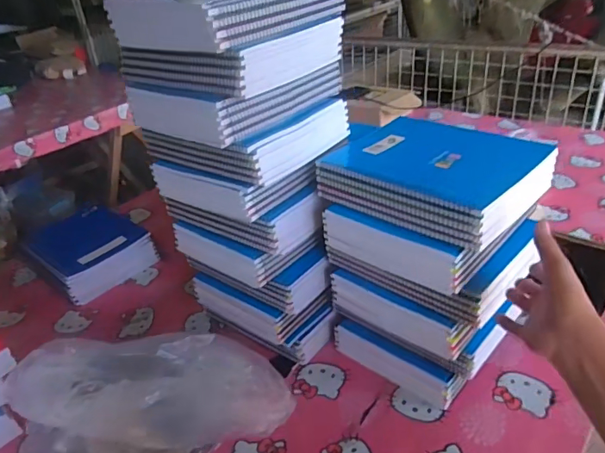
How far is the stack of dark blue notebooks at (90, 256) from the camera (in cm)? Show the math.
Opposite edges: (51, 277), (140, 226)
True span ≈ 23.9 cm
Span in pixels = √((140 - 51)² + (277 - 226)²) = 103 px
Focal length ≈ 480 px
Distance from the camera = focal length · true span / span in pixels = 480 · 23.9 / 103 = 111.4 cm
